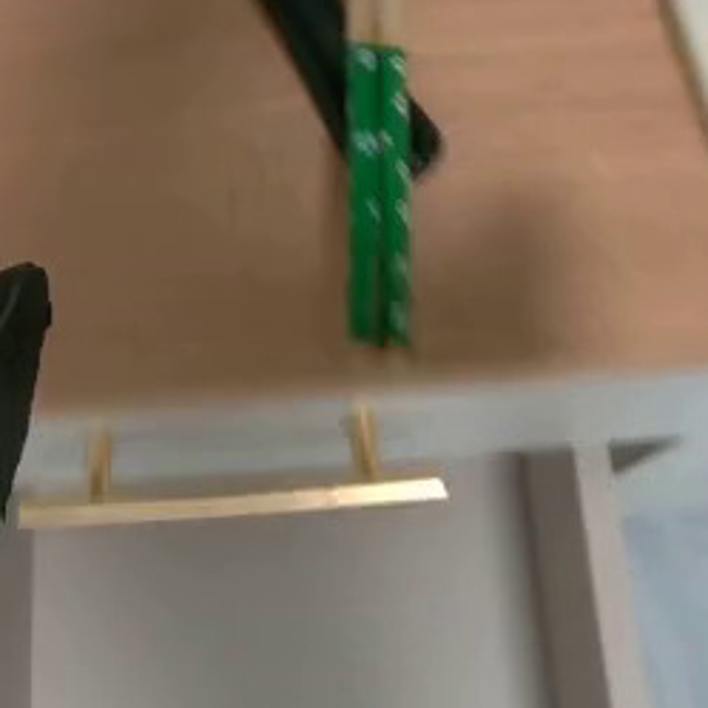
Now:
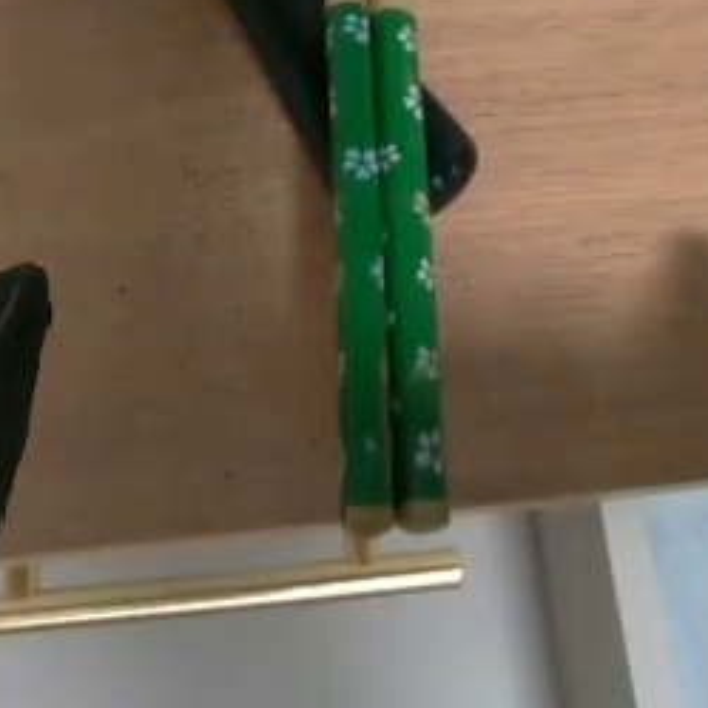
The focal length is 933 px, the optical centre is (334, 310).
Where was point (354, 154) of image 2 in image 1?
[360, 136]
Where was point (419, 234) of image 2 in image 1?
[402, 189]
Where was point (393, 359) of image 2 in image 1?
[382, 260]
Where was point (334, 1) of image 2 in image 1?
[352, 42]
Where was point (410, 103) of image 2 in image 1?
[399, 105]
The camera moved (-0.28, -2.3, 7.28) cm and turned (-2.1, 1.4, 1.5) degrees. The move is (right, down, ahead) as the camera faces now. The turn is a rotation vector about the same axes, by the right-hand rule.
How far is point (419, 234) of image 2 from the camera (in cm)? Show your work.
Same point in image 1: (402, 189)
Lens distortion: small
Corrected for the turn = (402, 189) rotated by (2.1, -1.4, -1.5) degrees = (376, 153)
Disparity in y = 153 - 234 = -81 px
Pixels from centre = 153 - 310 = -157 px
Depth = (focal length * move down - pixels from centre * move ahead) / disparity = (933 * (-2.3) - (-157) * 7.28) / (-81) = (-2145.9 - (-1142.96)) / (-81) = -1002.94 / (-81) = 12.4 cm
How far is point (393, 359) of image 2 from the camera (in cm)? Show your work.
Same point in image 1: (382, 260)
Lens distortion: small
Corrected for the turn = (382, 260) rotated by (2.1, -1.4, -1.5) degrees = (357, 225)
Disparity in y = 225 - 359 = -134 px
Pixels from centre = 225 - 310 = -85 px
Depth = (focal length * move down - pixels from centre * move ahead) / disparity = (933 * (-2.3) - (-85) * 7.28) / (-134) = (-2145.9 - (-618.8)) / (-134) = -1527.1 / (-134) = 11.4 cm
